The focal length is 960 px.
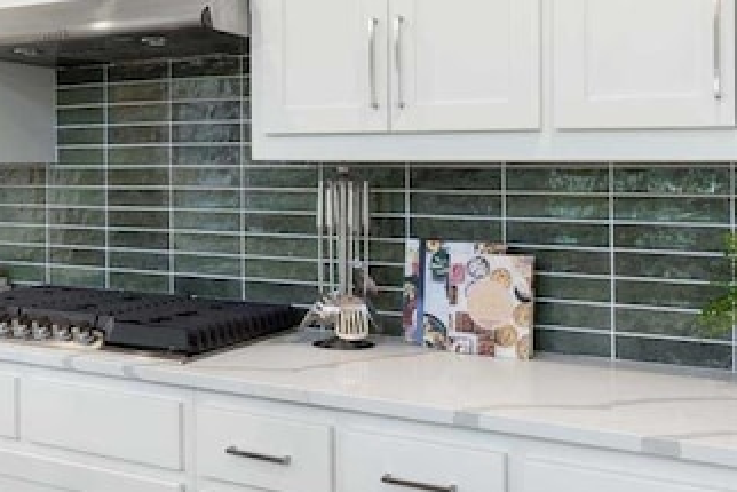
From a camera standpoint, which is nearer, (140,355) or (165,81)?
(140,355)

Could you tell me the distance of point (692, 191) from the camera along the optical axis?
2167 mm

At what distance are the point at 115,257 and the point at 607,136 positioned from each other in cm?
158

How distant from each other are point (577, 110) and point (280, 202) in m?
0.95

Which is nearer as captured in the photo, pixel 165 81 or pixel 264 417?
pixel 264 417

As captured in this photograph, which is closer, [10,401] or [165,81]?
[10,401]

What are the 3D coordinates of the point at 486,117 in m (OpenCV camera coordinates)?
(0.24, -0.27, 2.02)

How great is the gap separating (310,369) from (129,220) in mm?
1021

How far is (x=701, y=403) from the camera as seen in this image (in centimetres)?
187

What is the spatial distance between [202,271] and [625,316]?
1165 millimetres

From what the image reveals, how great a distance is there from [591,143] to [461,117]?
272 millimetres

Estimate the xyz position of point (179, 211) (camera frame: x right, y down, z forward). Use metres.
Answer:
(-0.55, -0.10, 2.77)

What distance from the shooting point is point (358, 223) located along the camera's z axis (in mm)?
2453

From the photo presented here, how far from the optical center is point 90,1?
2351mm

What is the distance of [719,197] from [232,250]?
1263 millimetres

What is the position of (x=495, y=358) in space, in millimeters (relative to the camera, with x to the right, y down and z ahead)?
(285, 252, 2273)

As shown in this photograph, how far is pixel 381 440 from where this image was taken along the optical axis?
1.88 m

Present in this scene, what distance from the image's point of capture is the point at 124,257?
2.86 m

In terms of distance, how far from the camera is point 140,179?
9.25 feet

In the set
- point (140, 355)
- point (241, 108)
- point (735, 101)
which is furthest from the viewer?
point (241, 108)

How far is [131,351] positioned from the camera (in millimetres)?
2225

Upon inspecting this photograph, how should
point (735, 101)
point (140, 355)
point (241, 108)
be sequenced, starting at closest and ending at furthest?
point (735, 101)
point (140, 355)
point (241, 108)

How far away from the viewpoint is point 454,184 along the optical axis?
241 cm
